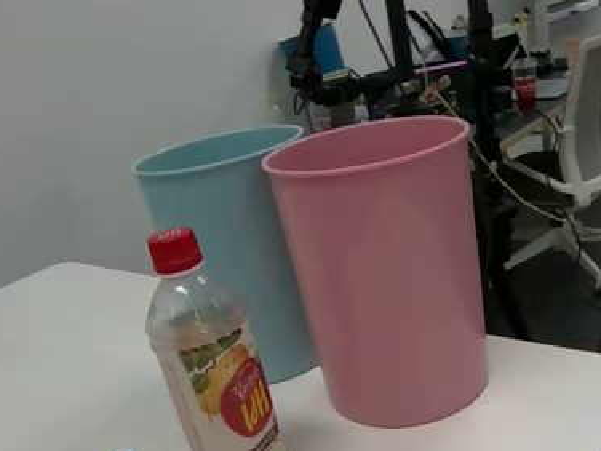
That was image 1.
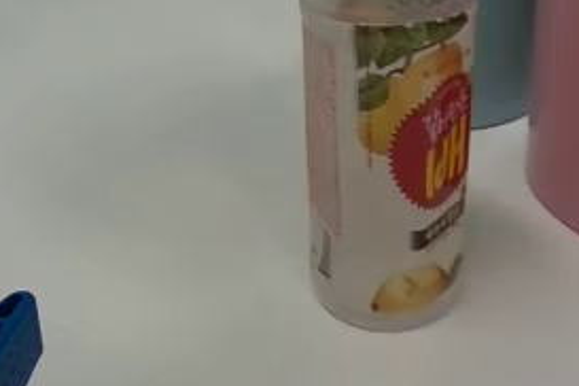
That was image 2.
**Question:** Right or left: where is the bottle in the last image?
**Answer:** Right.

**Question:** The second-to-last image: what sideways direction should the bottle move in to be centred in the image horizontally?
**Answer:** Right.

